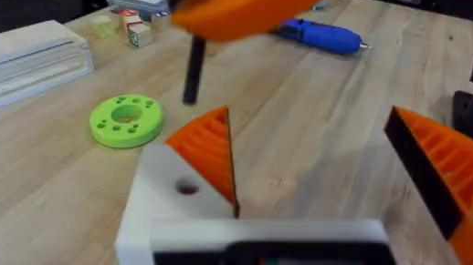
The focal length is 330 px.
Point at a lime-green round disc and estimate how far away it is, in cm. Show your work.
Pixel: (127, 118)
Endpoints: (89, 121), (162, 121)
Span in pixels = 162 - 89 = 73 px
Real span ≈ 8.7 cm
Depth = focal length × real span / span in pixels = 330 × 8.7 / 73 = 39.3 cm
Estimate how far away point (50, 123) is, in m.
0.423
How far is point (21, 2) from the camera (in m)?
2.886
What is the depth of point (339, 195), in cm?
35.8
